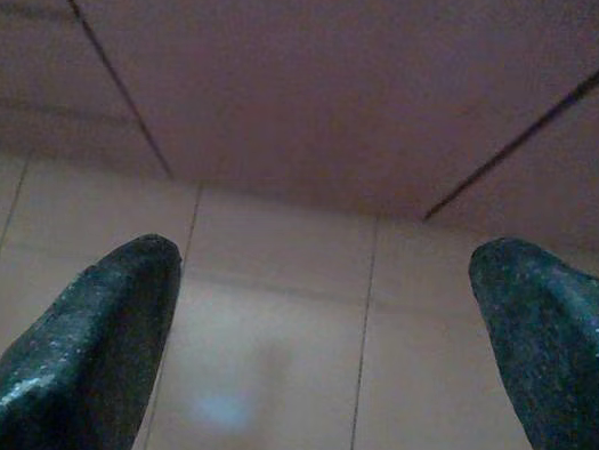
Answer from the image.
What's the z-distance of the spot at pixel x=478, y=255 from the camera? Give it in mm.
About 98 mm.

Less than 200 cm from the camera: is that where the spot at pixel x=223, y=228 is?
Yes.

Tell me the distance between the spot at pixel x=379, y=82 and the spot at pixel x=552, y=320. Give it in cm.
About 33.4 cm.

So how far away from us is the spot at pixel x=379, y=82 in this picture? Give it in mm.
About 378 mm.

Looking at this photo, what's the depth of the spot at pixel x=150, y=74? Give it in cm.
About 43.2 cm.

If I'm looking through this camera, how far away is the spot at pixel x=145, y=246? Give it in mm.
About 88 mm.

